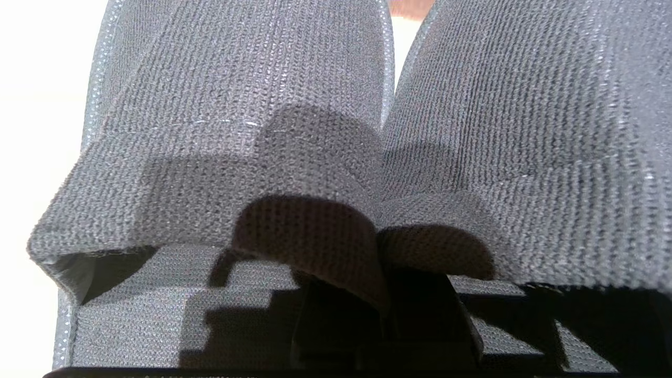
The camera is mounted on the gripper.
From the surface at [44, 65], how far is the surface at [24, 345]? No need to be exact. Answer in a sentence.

A string stretched from the surface at [44, 65] to the surface at [24, 345] would measure 0.20 meters.

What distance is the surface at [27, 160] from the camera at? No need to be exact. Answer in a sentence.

In camera coordinates, the surface at [27, 160] has a depth of 0.24 meters.

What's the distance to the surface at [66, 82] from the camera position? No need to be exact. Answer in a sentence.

The surface at [66, 82] appears at a camera distance of 0.24 meters.

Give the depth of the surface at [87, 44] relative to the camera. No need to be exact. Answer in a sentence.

The picture puts the surface at [87, 44] at a depth of 0.25 meters.

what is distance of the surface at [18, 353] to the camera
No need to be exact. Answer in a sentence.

The surface at [18, 353] appears at a camera distance of 0.23 meters.

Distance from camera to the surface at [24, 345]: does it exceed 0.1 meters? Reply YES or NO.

YES.

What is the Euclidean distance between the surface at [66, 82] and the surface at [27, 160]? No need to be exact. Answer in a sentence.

The vector from the surface at [66, 82] to the surface at [27, 160] has a length of 0.06 meters.

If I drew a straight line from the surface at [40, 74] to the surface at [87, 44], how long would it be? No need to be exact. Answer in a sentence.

The straight-line distance between the surface at [40, 74] and the surface at [87, 44] is 0.04 meters.

